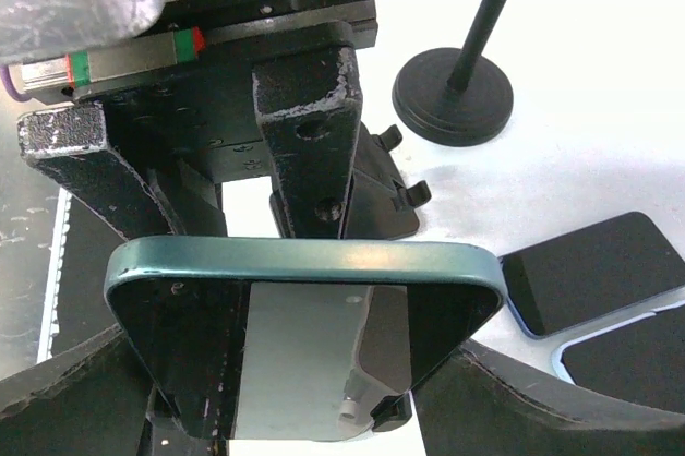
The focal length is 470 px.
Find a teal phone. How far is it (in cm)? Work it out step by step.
Position in the image: (290, 332)
Opposite edges: (129, 335), (458, 343)
Apparent size = sqrt((458 - 129)^2 + (343 - 335)^2) = 329 px
Physical size ≈ 6.6 cm
Depth = focal length * physical size / apparent size = 470 * 6.6 / 329 = 9.4 cm
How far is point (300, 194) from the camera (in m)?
0.12
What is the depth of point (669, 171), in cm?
41.7
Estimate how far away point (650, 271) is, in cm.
36.7
